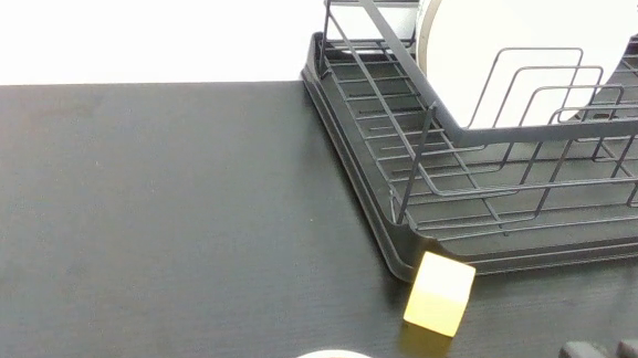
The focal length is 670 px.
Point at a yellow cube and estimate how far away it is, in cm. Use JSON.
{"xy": [440, 291], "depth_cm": 44.1}
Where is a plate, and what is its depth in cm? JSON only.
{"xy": [522, 25], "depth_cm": 58.2}
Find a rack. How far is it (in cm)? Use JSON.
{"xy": [605, 185], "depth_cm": 59.3}
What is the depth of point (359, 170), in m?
0.560
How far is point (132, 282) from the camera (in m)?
0.455
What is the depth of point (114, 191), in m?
0.523
